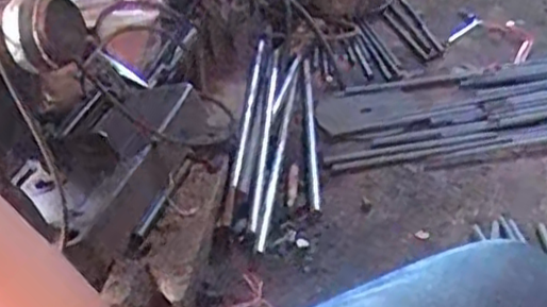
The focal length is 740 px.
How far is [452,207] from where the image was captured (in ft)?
4.073

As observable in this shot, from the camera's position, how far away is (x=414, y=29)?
75.14 inches

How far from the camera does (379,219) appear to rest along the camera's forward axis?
4.008 feet

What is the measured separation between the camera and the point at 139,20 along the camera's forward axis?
72.34 inches

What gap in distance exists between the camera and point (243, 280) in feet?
3.694

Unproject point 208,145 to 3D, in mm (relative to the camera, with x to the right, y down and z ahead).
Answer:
(-125, -16, 1452)

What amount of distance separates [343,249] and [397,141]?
1.066ft

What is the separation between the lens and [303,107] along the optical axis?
5.202 feet

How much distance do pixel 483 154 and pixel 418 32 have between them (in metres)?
0.629

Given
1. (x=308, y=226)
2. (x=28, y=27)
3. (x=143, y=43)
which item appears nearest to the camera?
(x=28, y=27)

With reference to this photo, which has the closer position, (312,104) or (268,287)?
(268,287)

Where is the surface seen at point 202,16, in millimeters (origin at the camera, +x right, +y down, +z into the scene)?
(-160, -313, 1733)

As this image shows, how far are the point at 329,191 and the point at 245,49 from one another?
0.532m

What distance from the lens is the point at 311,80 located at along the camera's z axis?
1704mm

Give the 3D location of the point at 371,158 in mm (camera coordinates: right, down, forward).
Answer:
(181, 10, 1356)

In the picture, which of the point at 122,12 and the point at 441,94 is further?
the point at 122,12

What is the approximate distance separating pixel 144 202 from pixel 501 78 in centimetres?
79.7

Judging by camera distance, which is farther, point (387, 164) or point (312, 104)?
point (312, 104)

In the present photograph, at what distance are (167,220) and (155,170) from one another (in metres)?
0.101

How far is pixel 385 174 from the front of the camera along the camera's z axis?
4.316ft

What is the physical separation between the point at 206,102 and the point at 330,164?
0.919ft

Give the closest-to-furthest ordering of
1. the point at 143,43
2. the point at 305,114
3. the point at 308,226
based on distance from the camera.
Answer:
1. the point at 308,226
2. the point at 305,114
3. the point at 143,43

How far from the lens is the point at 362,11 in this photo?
2.043m
